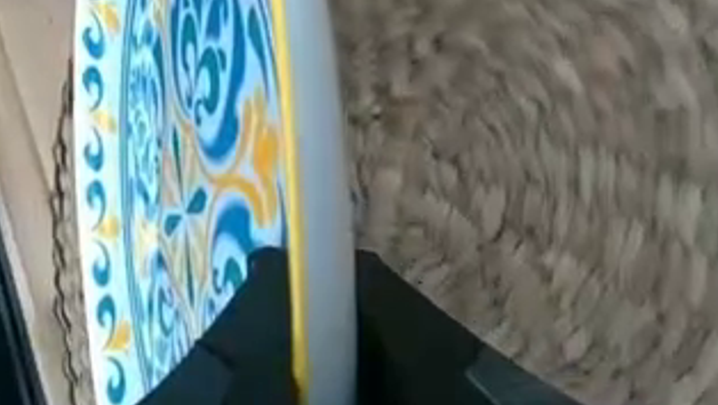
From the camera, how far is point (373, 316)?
3.3 in
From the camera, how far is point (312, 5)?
3.1 in
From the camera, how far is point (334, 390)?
2.9 in
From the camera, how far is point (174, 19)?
6.2 in
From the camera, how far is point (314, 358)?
2.8 in
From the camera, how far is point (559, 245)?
6.8 in
